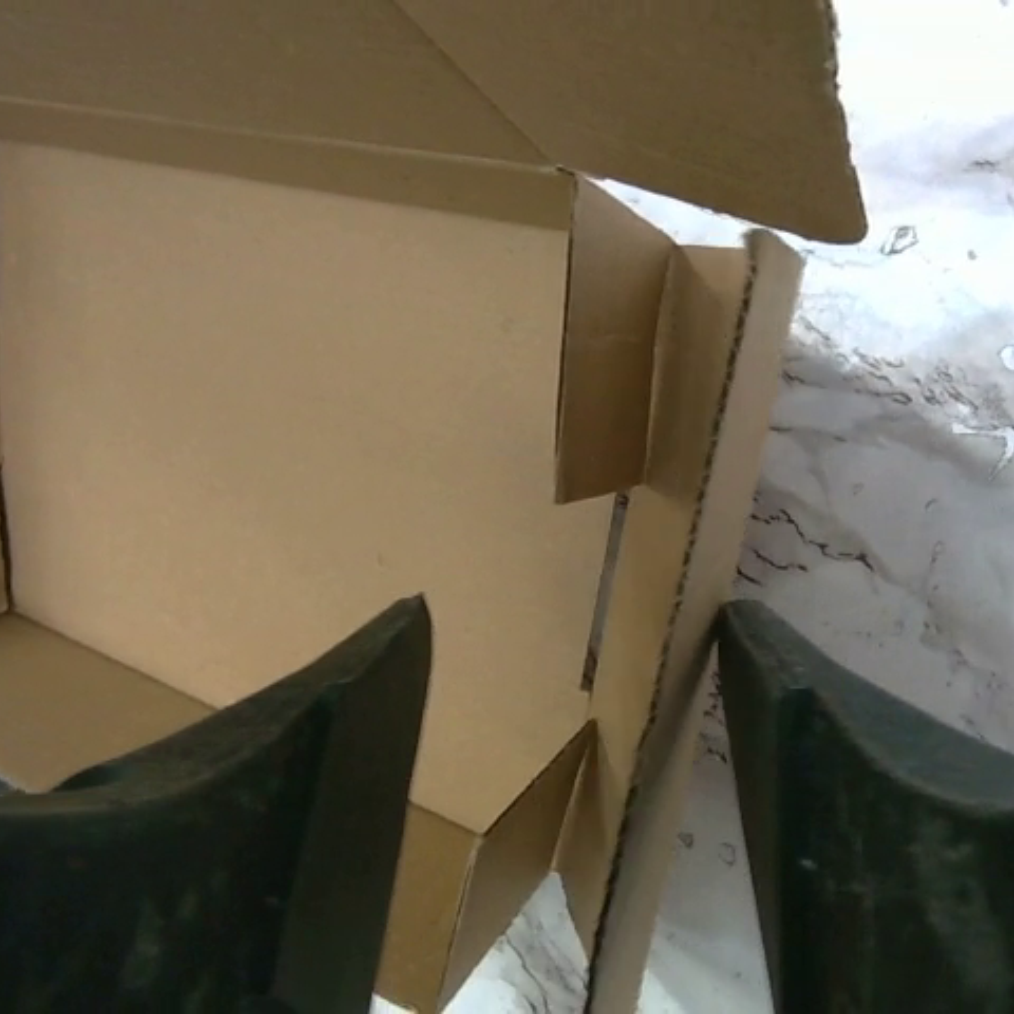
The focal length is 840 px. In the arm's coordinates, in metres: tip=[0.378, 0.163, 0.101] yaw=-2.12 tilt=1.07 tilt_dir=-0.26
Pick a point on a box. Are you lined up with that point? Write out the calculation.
Box: pixel (301, 349)
Spot straight below the gripper: (733, 610)
Offset right in the image: about -0.114 m
Offset up in the image: about 0.077 m
Image right, in the arm's axes = (cos(yaw), sin(yaw)) = (cos(-2.12), sin(-2.12)) = (-0.522, -0.853)
Image up, in the arm's axes = (-sin(yaw), cos(yaw)) = (0.853, -0.522)
Move = offset right * image right + offset up * image up = -0.114 * (-0.522, -0.853) + 0.077 * (0.853, -0.522) = (0.125, 0.057) m
Target = tip + move = (0.378, 0.163) + (0.125, 0.057) = (0.503, 0.220) m
Distance to move = sqrt(0.125^2 + 0.057^2) = 0.137 m
Lined up (within 0.02 m)? 0.137 >= 0.02, so no
